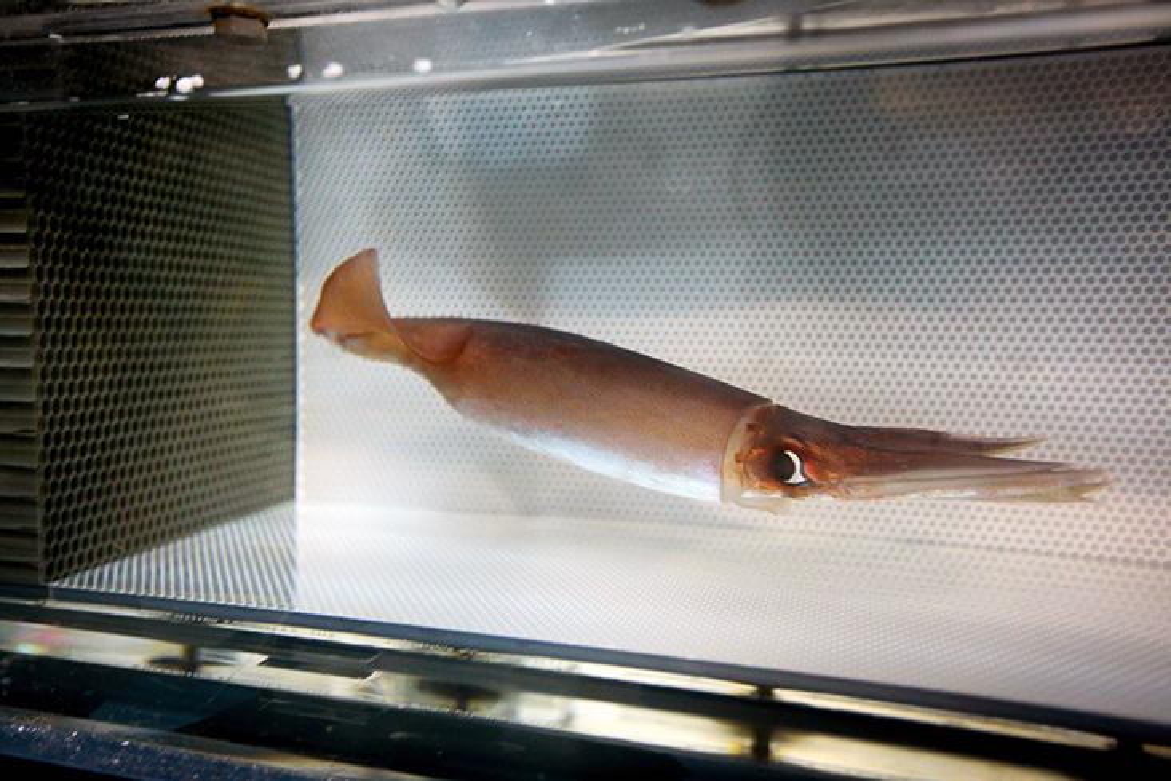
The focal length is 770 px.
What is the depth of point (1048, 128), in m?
0.340
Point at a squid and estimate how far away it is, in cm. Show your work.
Location: (668, 416)
Opposite edges: (310, 326), (1103, 486)
Size in the image = √((1103 - 310)² + (486 - 326)²) = 809 px
True size ≈ 30.0 cm
Depth = focal length × true size / size in the image = 770 × 30.0 / 809 = 28.6 cm
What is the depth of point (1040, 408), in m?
0.344
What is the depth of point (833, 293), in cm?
37.3
